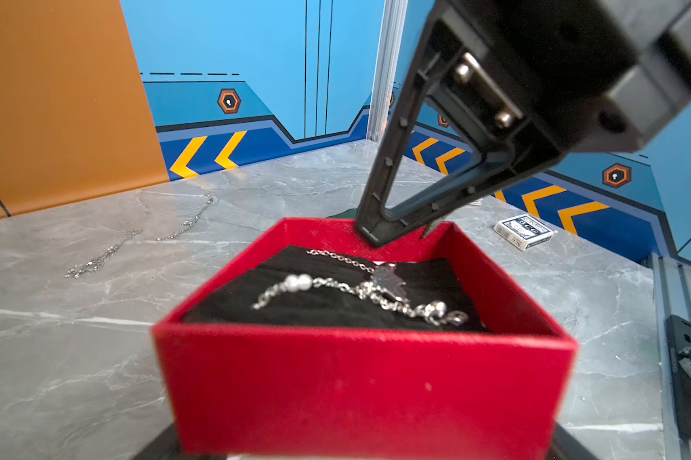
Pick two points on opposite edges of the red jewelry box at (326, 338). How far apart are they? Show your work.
True size ≈ 8.0 cm
Edge pixels: (152, 329), (576, 351)
Size in pixels = sqrt((576 - 152)^2 + (351 - 329)^2) = 425 px
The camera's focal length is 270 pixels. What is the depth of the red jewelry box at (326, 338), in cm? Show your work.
Depth = focal length * true size / size in pixels = 270 * 8.0 / 425 = 5.1 cm
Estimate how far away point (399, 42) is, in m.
0.749
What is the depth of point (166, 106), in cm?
46.5
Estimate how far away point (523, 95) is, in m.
0.090
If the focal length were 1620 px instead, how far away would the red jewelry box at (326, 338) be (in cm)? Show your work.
Depth = focal length * true size / size in pixels = 1620 * 8.0 / 425 = 30.5 cm
